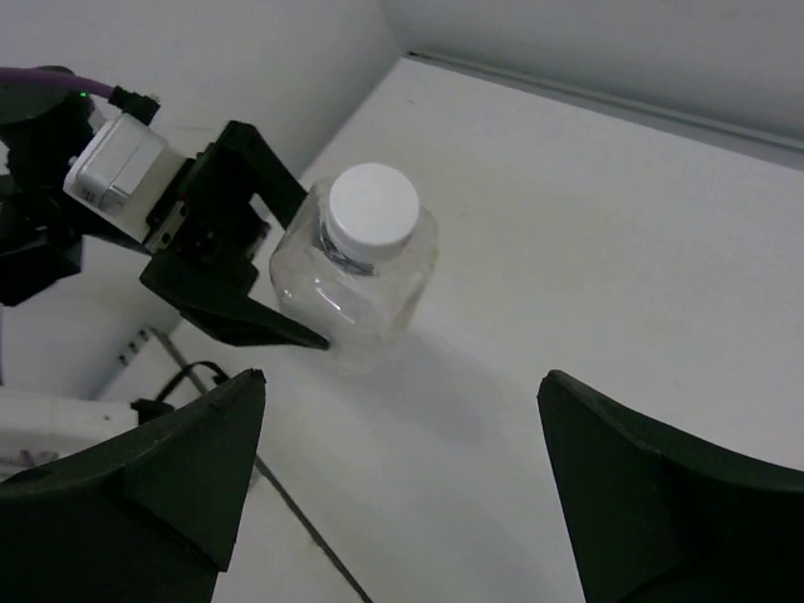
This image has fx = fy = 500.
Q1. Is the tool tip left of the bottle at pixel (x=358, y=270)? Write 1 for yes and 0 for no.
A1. 0

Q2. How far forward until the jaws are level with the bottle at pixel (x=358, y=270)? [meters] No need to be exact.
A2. 0.09 meters

